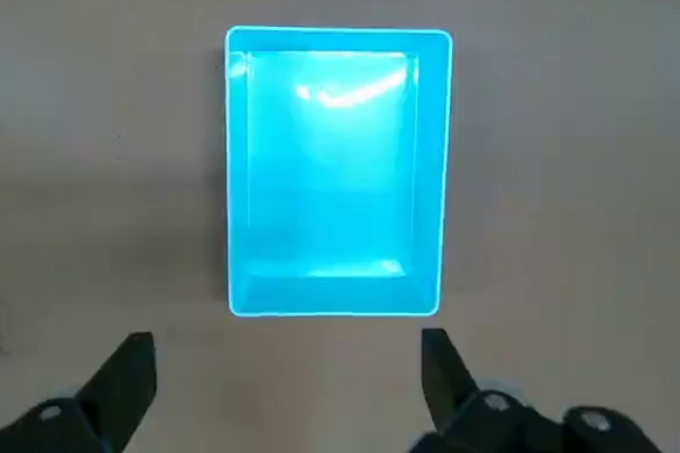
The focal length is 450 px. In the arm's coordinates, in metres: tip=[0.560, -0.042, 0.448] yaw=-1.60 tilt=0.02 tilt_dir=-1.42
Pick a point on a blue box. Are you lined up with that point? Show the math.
Blue box: pixel (340, 174)
Going straight down, the gripper lands at: (305, 179)
Offset right in the picture ≈ 0.046 m
Offset up in the picture ≈ 0.005 m
Picture right, in the arm's axes = (cos(yaw), sin(yaw)) = (cos(-1.60), sin(-1.60)) = (-0.029, -1.000)
Picture up, in the arm's axes = (-sin(yaw), cos(yaw)) = (1.000, -0.029)
Move = offset right × picture right + offset up × picture up = 0.046 × (-0.029, -1.000) + 0.005 × (1.000, -0.029) = (0.004, -0.046) m
Goal = tip + move = (0.560, -0.042) + (0.004, -0.046) = (0.564, -0.088) m
Distance to move = √(0.004² + (-0.046)²) = 0.046 m
Lined up (within 0.02 m)? 0.046 ≥ 0.02, so no
